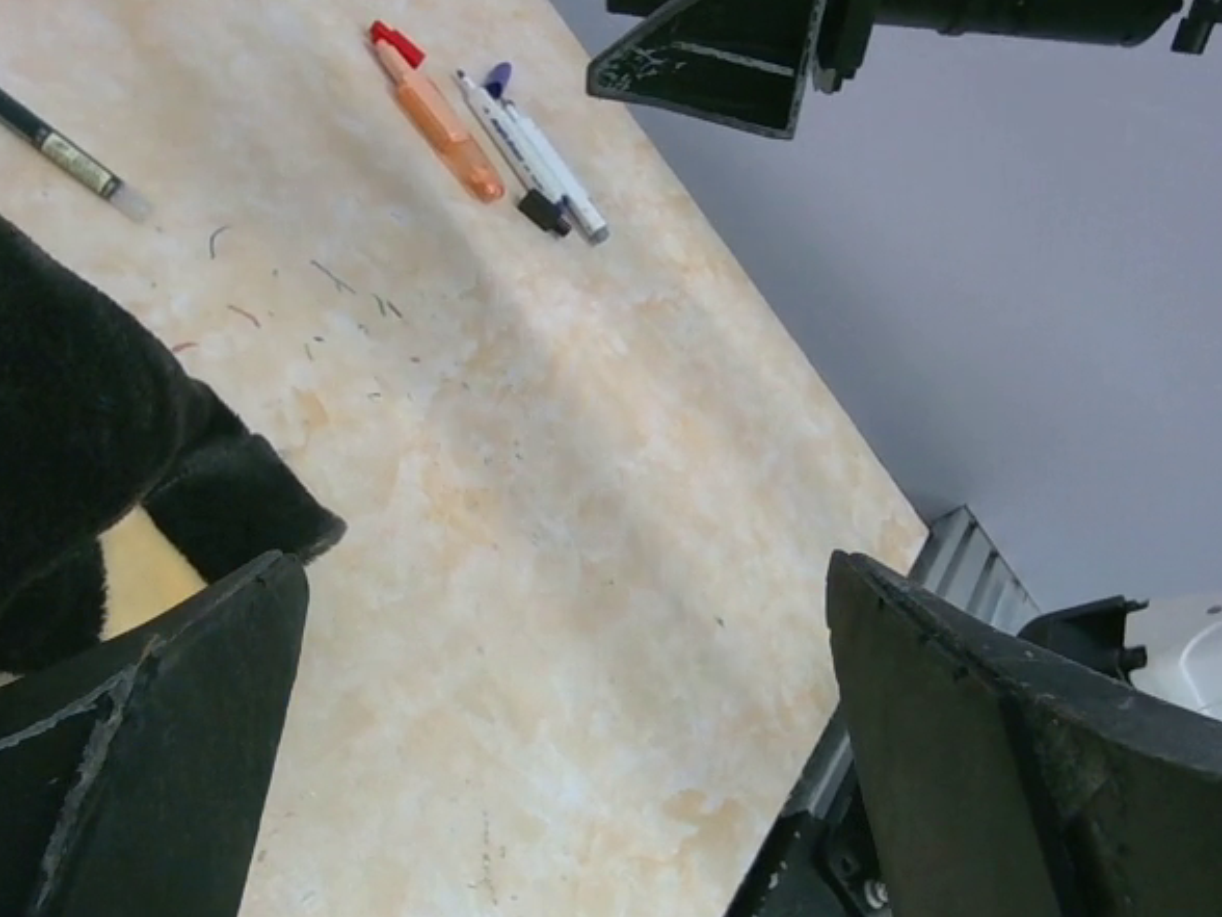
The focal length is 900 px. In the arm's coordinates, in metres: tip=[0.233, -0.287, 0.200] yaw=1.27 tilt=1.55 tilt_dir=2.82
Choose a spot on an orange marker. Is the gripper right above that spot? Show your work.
Orange marker: pixel (447, 136)
Going straight down, the gripper lands at: (188, 836)
Gap right in the image ≈ 0.039 m
Gap up in the image ≈ 0.381 m
Image right, in the arm's axes = (cos(yaw), sin(yaw)) = (cos(1.27), sin(1.27)) = (0.296, 0.955)
Image up, in the arm's axes = (-sin(yaw), cos(yaw)) = (-0.955, 0.296)
Move = gap right × image right + gap up × image up = 0.039 × (0.296, 0.955) + 0.381 × (-0.955, 0.296) = (-0.352, 0.150) m
Target = tip + move = (0.233, -0.287) + (-0.352, 0.150) = (-0.119, -0.137) m
Length of the move = √((-0.352)² + 0.150²) = 0.383 m
Lined up (within 0.02 m)? 0.383 ≥ 0.02, so no
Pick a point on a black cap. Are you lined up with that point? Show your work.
Black cap: pixel (539, 208)
Going straight down, the gripper lands at: (188, 836)
Gap right in the image ≈ 0.108 m
Gap up in the image ≈ 0.376 m
Image right, in the arm's axes = (cos(yaw), sin(yaw)) = (cos(1.27), sin(1.27)) = (0.296, 0.955)
Image up, in the arm's axes = (-sin(yaw), cos(yaw)) = (-0.955, 0.296)
Move = gap right × image right + gap up × image up = 0.108 × (0.296, 0.955) + 0.376 × (-0.955, 0.296) = (-0.327, 0.214) m
Target = tip + move = (0.233, -0.287) + (-0.327, 0.214) = (-0.094, -0.073) m
Length of the move = √((-0.327)² + 0.214²) = 0.391 m
Lined up (within 0.02 m)? 0.391 ≥ 0.02, so no
